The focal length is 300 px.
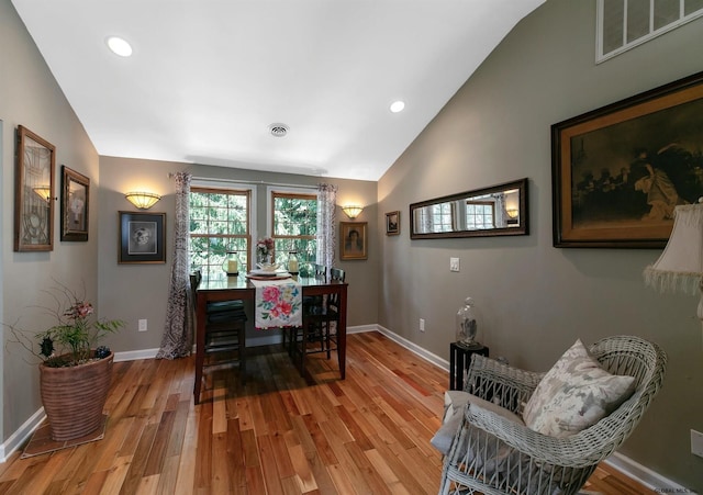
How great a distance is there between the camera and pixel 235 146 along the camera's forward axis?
11.0 feet

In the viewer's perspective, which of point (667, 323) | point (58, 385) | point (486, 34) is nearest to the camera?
point (667, 323)

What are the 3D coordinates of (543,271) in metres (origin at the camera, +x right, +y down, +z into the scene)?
(1.35, 0.17, 2.13)

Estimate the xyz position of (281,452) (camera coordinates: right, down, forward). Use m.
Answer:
(-0.43, 1.26, 1.85)

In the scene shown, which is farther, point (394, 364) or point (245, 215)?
point (245, 215)

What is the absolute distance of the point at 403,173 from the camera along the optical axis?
376 centimetres

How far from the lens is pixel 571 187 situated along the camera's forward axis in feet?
6.35

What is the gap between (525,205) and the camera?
2221mm

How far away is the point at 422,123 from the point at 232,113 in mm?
1953

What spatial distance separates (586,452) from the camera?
1007 mm

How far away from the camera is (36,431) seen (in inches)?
78.2

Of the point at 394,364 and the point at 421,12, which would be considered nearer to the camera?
the point at 421,12

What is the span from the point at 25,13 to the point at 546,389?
12.0 feet

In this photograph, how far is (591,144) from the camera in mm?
1829

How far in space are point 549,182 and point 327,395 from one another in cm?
236

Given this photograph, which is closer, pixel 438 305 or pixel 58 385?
pixel 58 385

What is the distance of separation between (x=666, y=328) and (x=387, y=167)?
3158 mm

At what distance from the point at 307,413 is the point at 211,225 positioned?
2.50 meters

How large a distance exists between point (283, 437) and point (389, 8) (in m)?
2.97

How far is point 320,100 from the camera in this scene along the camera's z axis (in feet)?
9.25

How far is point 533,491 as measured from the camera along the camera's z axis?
1.09 meters

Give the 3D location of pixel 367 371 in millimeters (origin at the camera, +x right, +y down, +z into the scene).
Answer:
(159, 1243, 3021)

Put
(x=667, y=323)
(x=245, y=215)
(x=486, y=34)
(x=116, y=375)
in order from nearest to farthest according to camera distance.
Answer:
(x=667, y=323), (x=486, y=34), (x=116, y=375), (x=245, y=215)
